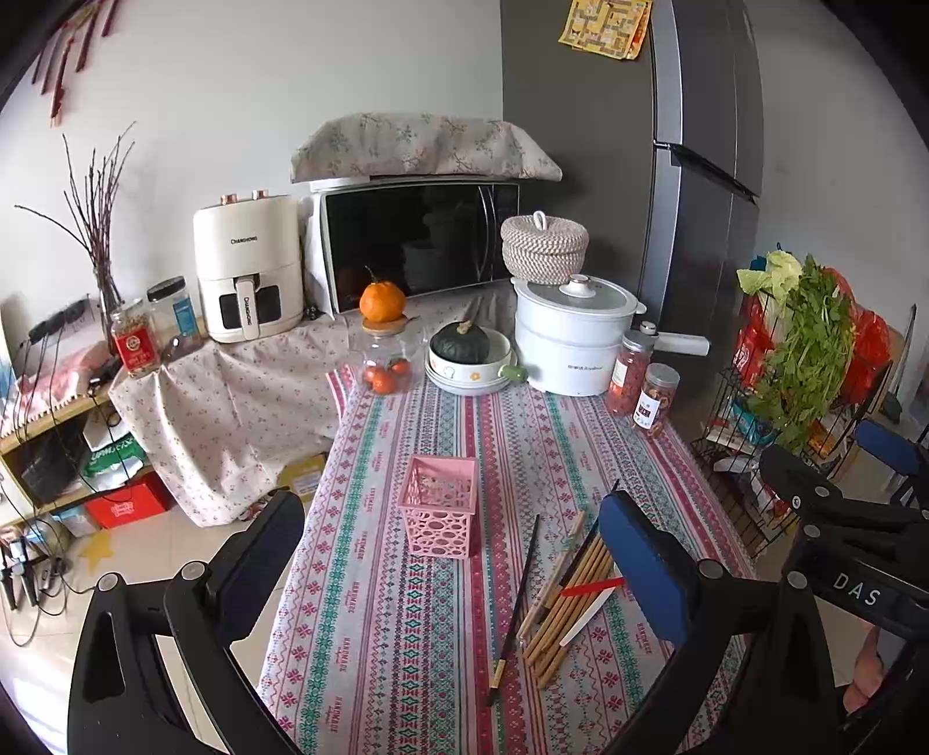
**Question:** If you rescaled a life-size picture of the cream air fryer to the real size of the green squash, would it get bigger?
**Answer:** no

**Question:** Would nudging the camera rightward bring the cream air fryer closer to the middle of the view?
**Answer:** no

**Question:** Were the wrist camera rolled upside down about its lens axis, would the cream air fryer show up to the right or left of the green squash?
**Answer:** right

